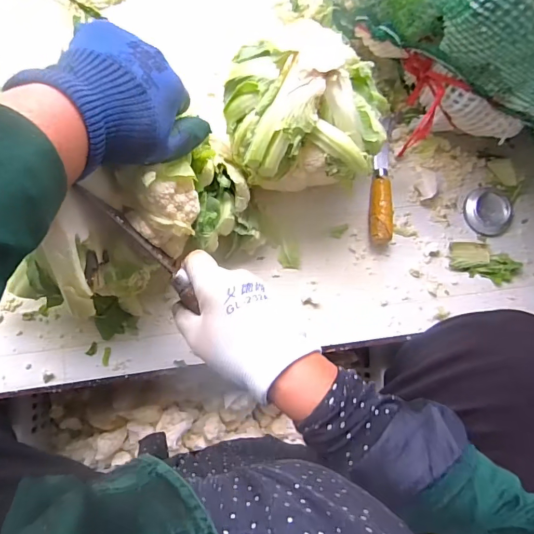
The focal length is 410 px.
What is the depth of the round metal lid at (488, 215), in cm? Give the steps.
Edge pixels: (462, 212), (513, 212)
Actual size ≈ 6.8 cm
Size in pixels = 513 − 462 = 51 px
Depth = focal length × actual size ÷ size in pixels = 410 × 6.8 ÷ 51 = 54.7 cm
